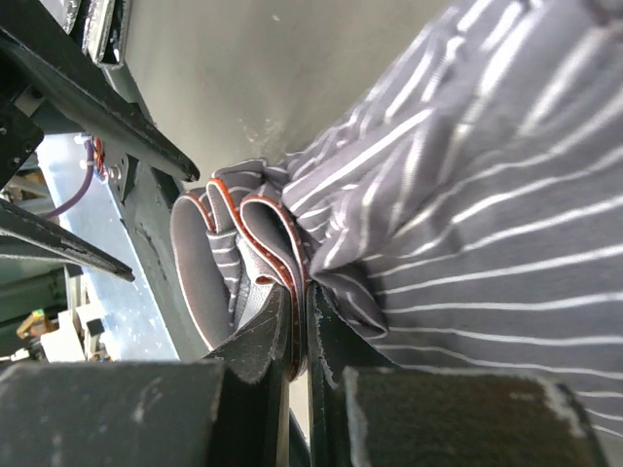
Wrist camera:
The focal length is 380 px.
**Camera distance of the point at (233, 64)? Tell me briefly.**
About 17.9 centimeters.

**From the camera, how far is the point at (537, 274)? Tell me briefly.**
Approximately 8.5 centimeters.

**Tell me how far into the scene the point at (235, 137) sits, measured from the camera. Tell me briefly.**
Around 19.3 centimeters.

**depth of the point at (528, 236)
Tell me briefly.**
8.4 centimeters or so.

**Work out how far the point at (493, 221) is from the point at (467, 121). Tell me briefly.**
They're about 2.4 centimeters apart.

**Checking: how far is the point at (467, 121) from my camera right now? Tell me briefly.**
7.9 centimeters from the camera.

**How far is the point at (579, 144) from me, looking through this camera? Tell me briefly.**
Approximately 7.1 centimeters.

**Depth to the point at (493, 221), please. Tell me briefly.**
Depth: 8.7 centimeters.

